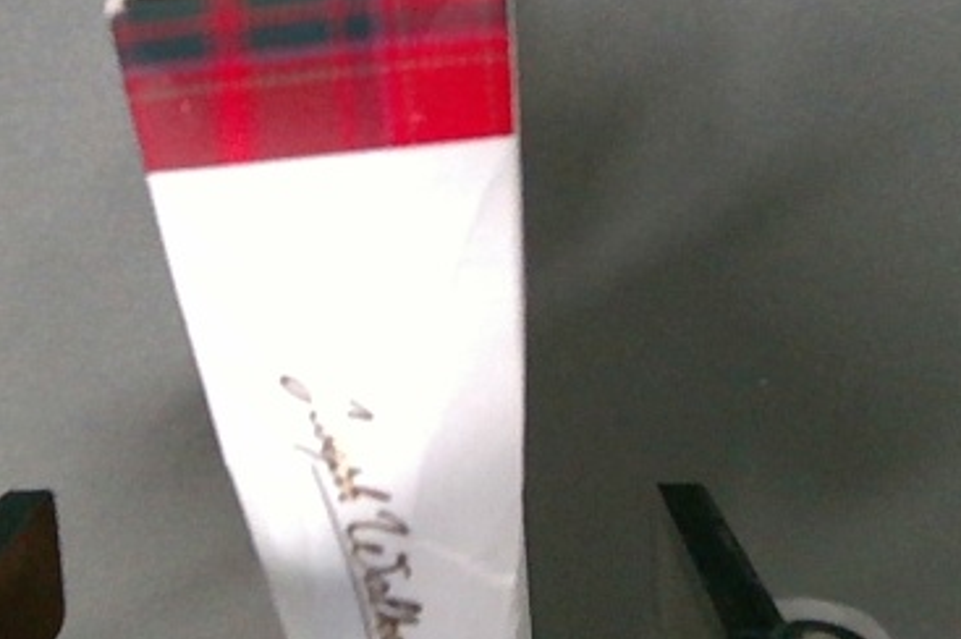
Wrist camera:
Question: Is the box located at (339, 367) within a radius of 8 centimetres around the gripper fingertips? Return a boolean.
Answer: true

